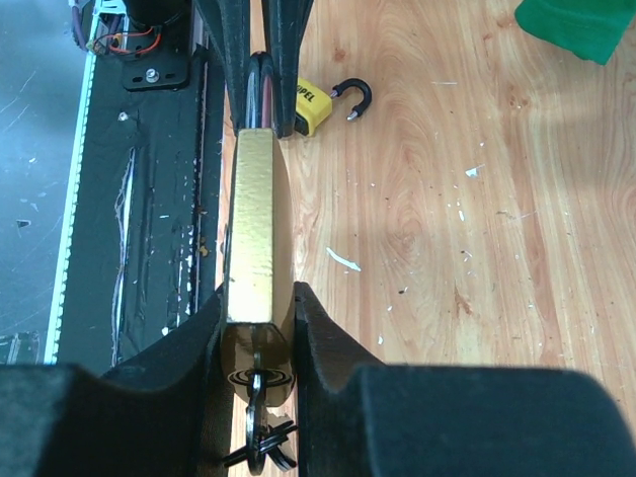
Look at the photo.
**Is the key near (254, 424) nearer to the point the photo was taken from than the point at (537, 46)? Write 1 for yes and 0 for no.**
1

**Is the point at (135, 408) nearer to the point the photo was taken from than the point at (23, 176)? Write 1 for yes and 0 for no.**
1

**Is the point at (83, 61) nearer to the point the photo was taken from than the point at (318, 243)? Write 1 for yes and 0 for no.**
0

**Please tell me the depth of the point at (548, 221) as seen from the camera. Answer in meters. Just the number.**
0.369

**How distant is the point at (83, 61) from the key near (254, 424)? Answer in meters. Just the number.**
0.485

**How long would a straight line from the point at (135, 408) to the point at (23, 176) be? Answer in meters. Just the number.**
0.465

